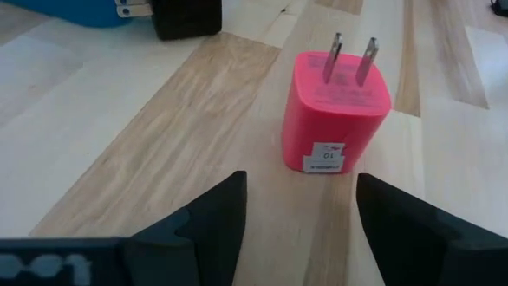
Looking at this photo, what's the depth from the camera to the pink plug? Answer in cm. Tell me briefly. I'd say 9.1 centimetres.
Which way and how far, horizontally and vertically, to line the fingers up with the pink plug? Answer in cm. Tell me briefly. 0.9 centimetres right and 3.3 centimetres up should do it.
